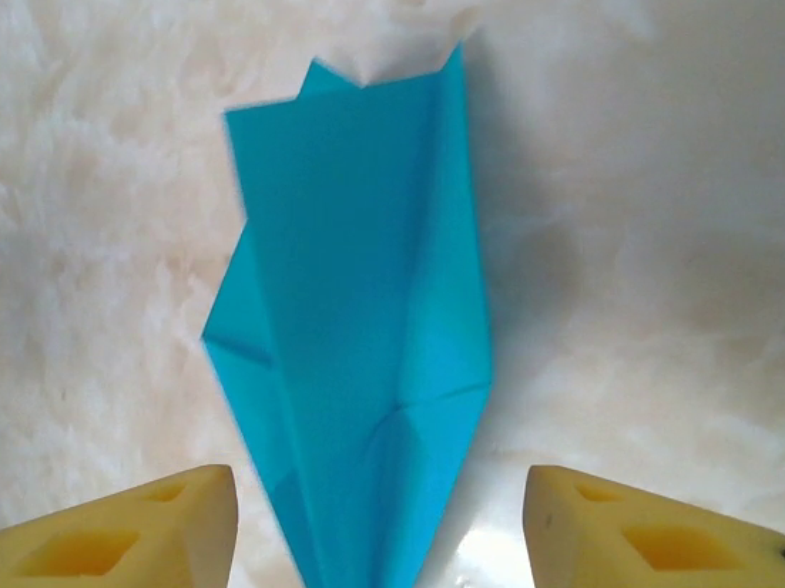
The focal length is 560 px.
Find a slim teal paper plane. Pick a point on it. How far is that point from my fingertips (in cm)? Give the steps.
Where the fingertips would meet: at (381, 493), depth ≈ 9.3 cm
Slim teal paper plane: at (346, 340), depth ≈ 15.0 cm
Ahead = object depth - fingertip depth = 15.0 - 9.3 = 5.7 cm
Right of the fingertips ≈ -0.9 cm
Down from the fingertips ≈ -2.0 cm
Distance = √(ahead² + right² + down²) = √(5.7² + (-0.9)² + (-2.0)²) = 6.1 cm
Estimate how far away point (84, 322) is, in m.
0.279
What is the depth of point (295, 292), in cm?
13.7
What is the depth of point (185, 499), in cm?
7.7
